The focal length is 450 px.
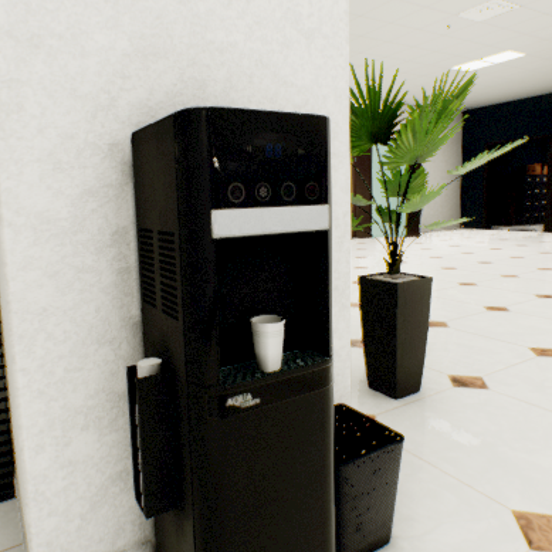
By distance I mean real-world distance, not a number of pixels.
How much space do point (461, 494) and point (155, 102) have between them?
1.47 meters

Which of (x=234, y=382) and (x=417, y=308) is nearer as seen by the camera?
(x=234, y=382)

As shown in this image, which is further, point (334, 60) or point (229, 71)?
point (334, 60)

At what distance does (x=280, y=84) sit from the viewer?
1.25 meters

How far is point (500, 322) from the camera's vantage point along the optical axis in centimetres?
343

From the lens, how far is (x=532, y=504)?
4.82ft

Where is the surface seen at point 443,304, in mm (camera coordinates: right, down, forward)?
(1394, 230, 4003)

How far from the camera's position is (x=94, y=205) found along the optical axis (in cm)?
101

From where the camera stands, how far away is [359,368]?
2.56 meters

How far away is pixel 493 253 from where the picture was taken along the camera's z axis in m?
7.23

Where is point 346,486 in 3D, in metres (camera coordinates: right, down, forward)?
(0.16, 0.51, 1.15)

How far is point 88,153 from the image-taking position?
3.24ft

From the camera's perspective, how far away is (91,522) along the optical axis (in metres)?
1.11

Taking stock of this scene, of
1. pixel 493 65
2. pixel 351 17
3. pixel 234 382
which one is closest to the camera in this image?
pixel 234 382

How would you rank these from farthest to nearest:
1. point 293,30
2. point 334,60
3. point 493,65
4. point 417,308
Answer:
point 493,65 → point 417,308 → point 334,60 → point 293,30

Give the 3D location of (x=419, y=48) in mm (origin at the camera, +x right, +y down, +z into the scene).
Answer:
(2022, -3275, 6563)

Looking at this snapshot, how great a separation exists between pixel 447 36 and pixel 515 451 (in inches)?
234

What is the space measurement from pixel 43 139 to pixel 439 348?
256cm

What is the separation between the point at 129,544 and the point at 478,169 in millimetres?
12283

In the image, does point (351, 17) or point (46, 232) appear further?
point (351, 17)

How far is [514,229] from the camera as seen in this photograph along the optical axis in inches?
458

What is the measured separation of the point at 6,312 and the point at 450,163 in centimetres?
1226

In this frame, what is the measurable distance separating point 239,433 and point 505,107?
12.2 m
